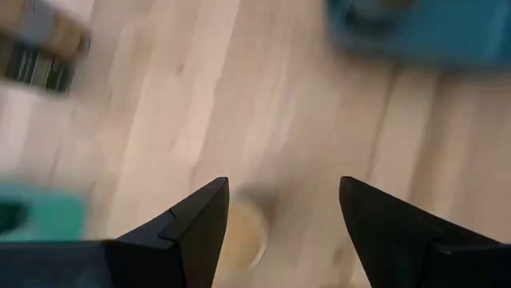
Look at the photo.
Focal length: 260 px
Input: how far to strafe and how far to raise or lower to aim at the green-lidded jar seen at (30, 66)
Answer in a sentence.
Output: Shift 25.4 cm left and 4.2 cm up.
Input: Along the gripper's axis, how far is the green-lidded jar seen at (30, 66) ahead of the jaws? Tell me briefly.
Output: Looks like 19.0 cm.
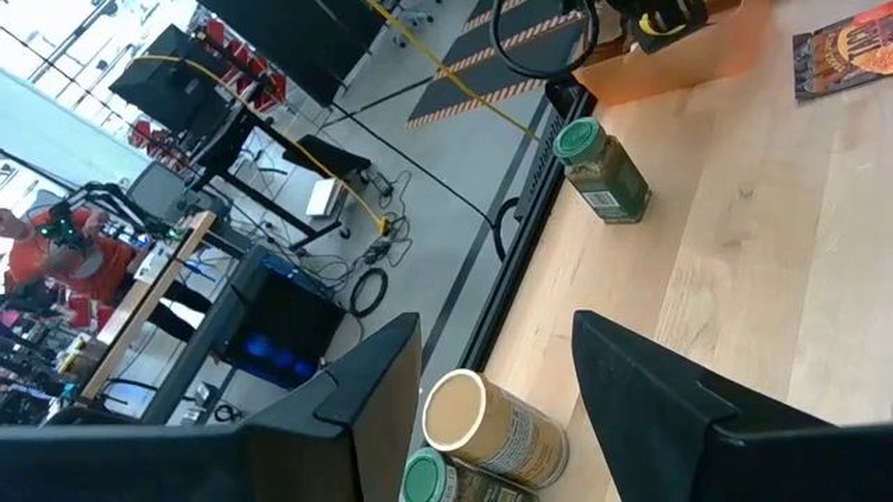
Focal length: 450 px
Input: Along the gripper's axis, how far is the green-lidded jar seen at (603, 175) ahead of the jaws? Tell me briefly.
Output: Looks like 30.1 cm.
